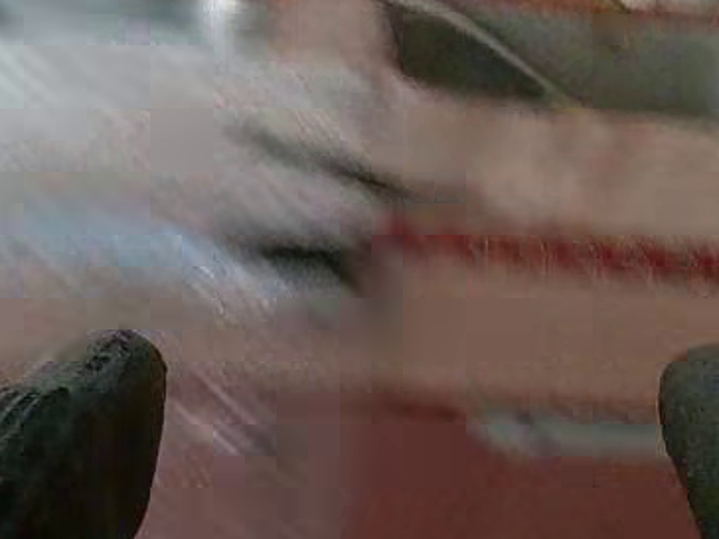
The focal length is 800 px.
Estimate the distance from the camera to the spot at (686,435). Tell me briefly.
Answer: Maybe 0.096 m.
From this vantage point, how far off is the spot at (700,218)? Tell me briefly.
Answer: Roughly 0.344 m.
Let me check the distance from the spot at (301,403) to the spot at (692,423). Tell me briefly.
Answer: 0.249 m
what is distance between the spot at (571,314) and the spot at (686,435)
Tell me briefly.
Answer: Roughly 0.219 m.
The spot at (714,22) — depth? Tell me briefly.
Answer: Around 0.755 m.
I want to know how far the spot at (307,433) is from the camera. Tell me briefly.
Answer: Around 0.351 m.
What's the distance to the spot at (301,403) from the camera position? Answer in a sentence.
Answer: It's roughly 0.332 m from the lens.
